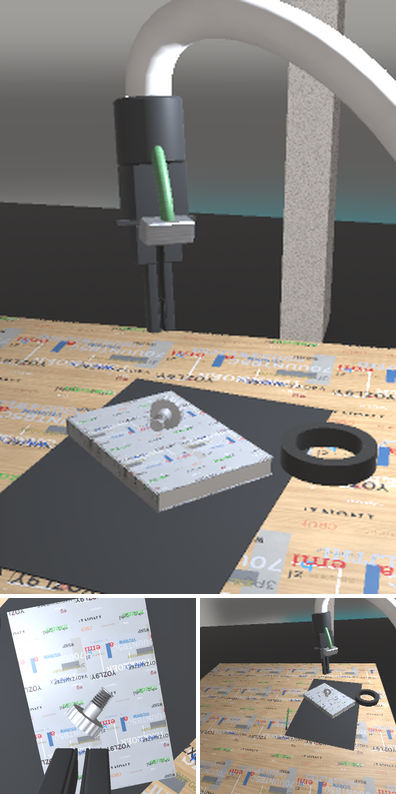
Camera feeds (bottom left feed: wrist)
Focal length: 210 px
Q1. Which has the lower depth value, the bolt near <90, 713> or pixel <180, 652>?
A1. The bolt near <90, 713>

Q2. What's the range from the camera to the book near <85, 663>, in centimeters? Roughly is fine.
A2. Approx. 23 centimeters

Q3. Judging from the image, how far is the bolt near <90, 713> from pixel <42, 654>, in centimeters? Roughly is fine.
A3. Approx. 8 centimeters

